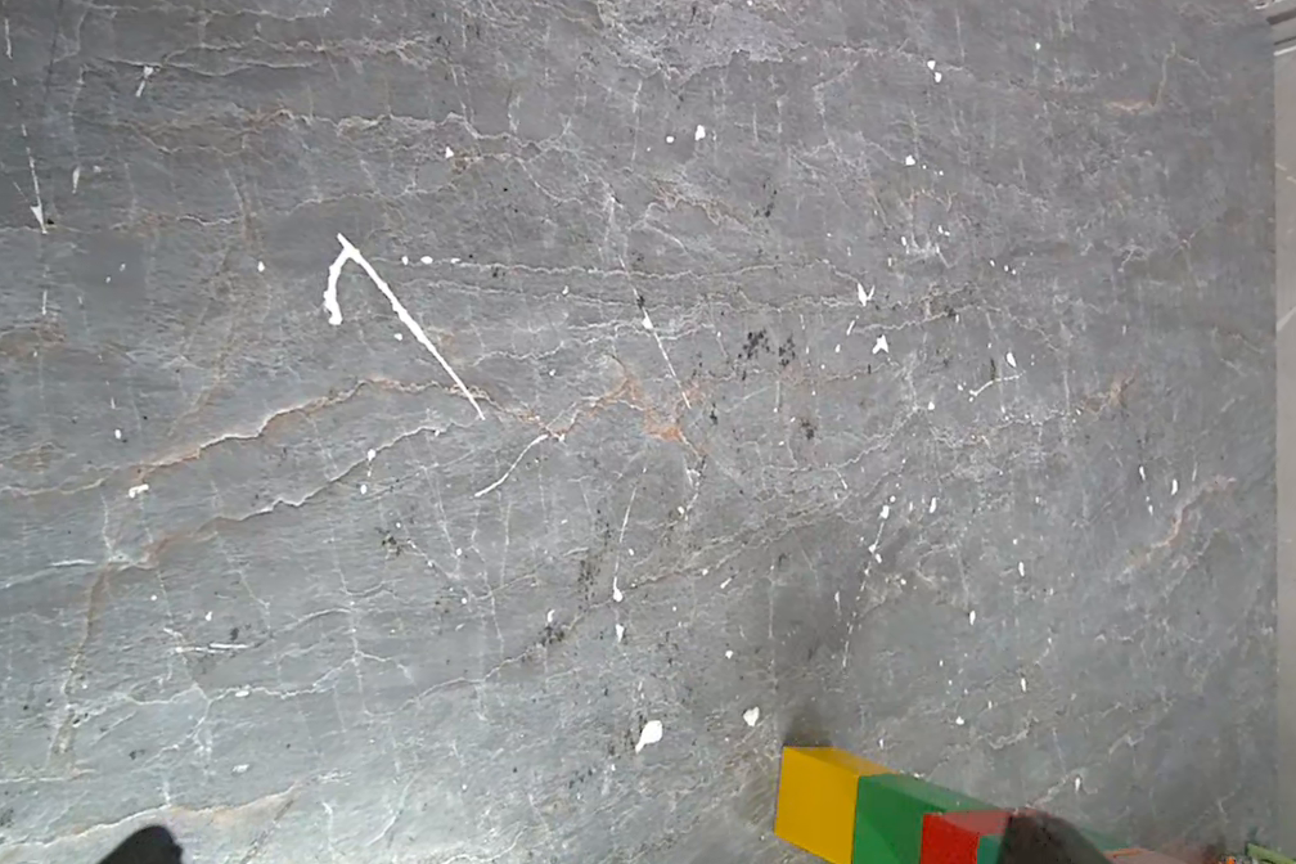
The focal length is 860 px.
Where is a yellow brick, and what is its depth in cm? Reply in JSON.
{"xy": [823, 772], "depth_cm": 33.5}
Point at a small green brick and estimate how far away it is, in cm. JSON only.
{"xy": [900, 799], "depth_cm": 30.0}
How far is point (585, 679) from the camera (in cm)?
30.1
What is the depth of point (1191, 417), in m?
0.596
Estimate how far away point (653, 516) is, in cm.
32.2
